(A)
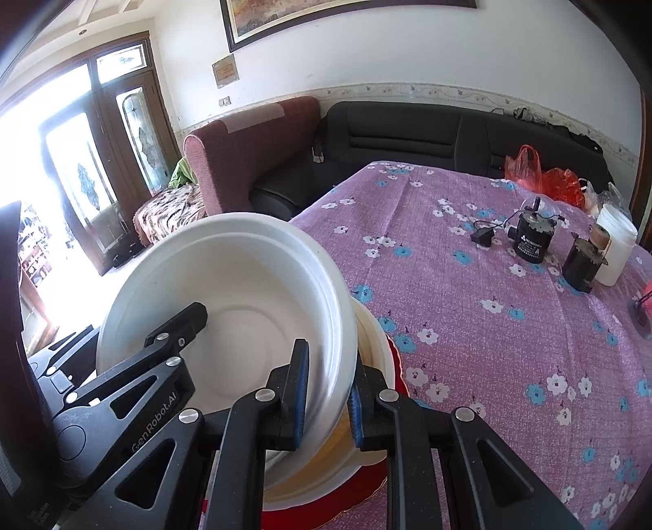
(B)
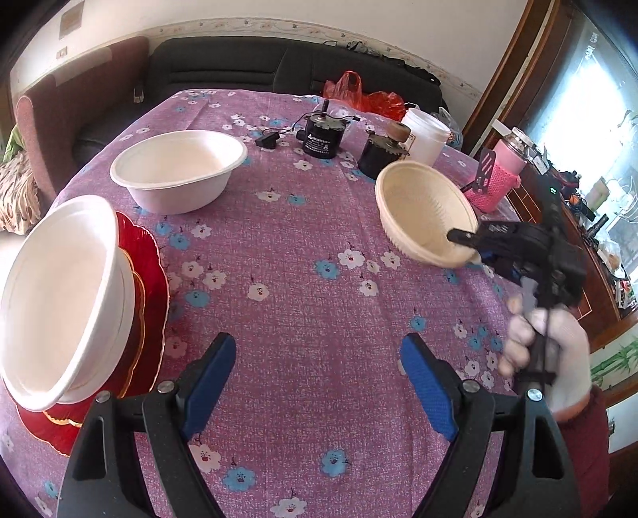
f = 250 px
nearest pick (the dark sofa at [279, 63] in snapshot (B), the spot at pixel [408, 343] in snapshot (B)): The spot at pixel [408, 343] in snapshot (B)
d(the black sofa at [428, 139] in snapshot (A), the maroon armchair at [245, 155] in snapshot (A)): 0.979 meters
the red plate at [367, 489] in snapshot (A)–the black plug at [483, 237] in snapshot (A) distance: 0.332 meters
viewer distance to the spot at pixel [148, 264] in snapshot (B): 0.153 meters
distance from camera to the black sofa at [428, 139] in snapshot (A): 1.101 meters
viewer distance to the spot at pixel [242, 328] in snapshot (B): 0.186 meters
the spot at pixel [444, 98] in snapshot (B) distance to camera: 1.234 meters
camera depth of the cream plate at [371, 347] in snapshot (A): 0.141 meters
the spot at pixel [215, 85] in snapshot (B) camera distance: 0.966 meters
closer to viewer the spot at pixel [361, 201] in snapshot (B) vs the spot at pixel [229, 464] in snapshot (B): The spot at pixel [229, 464] in snapshot (B)
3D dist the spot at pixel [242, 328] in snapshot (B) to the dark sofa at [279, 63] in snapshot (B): 1.371 meters
